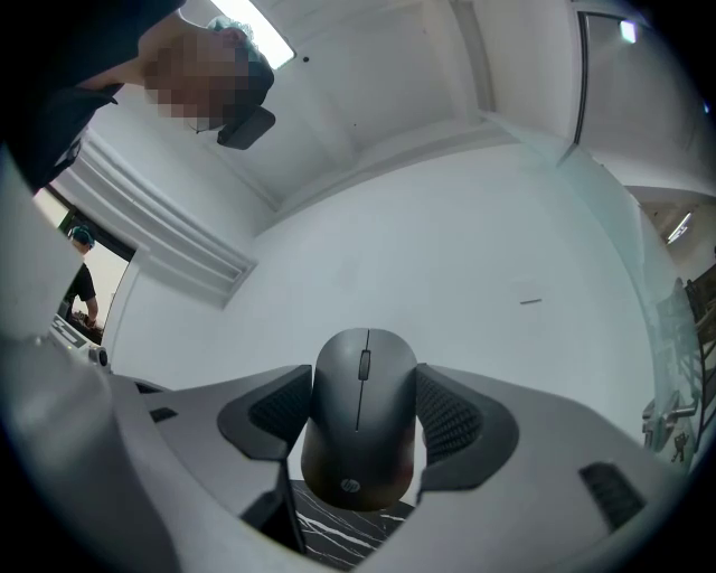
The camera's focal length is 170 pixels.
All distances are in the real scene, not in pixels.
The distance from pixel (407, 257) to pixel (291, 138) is 195 centimetres.
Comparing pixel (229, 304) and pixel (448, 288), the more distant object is pixel (229, 304).
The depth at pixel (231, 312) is 136 centimetres.
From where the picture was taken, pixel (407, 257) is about 75 centimetres away.
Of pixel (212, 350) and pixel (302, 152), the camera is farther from pixel (302, 152).
